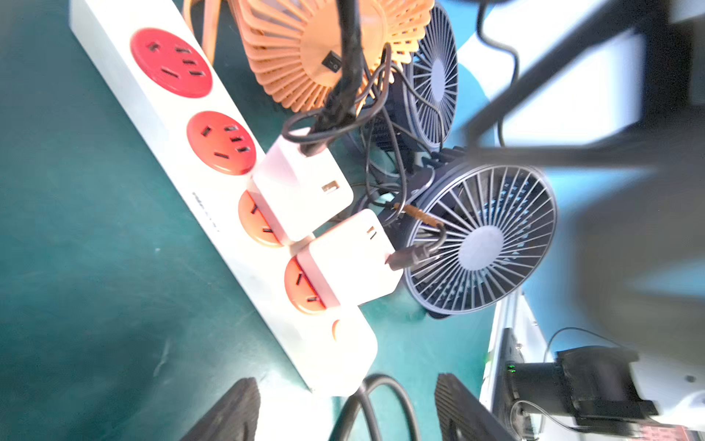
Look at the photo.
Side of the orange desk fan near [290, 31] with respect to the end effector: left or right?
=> Left
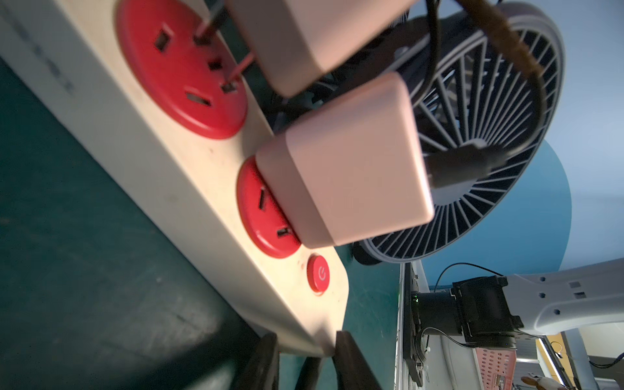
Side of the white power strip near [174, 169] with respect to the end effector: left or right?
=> Left
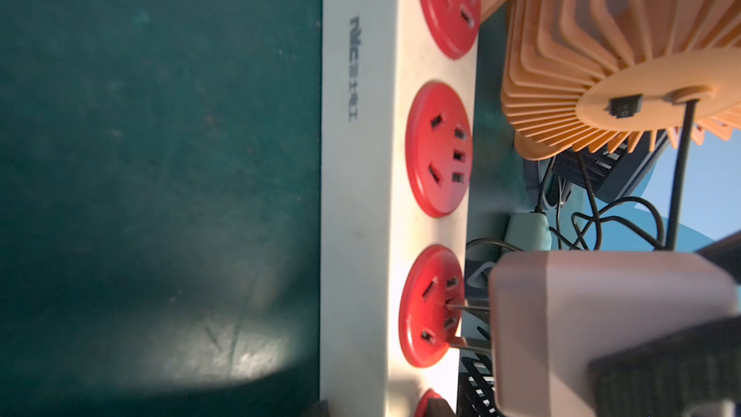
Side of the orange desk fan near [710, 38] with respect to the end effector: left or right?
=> Right
